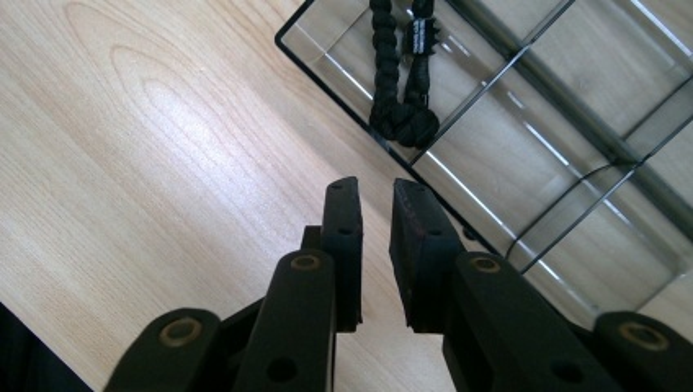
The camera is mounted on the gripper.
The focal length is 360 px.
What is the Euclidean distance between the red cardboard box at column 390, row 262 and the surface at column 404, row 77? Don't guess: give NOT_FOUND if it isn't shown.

NOT_FOUND

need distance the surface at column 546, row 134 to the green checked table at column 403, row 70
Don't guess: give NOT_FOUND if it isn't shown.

NOT_FOUND

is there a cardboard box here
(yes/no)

no

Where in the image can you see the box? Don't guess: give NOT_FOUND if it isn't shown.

column 491, row 164

